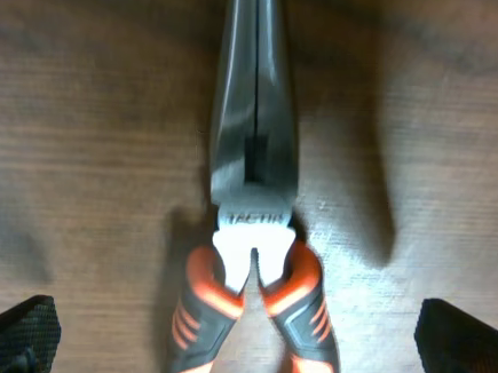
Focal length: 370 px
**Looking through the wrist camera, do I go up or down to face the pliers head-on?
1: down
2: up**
2

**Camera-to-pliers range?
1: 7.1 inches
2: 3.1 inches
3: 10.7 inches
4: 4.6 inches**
2

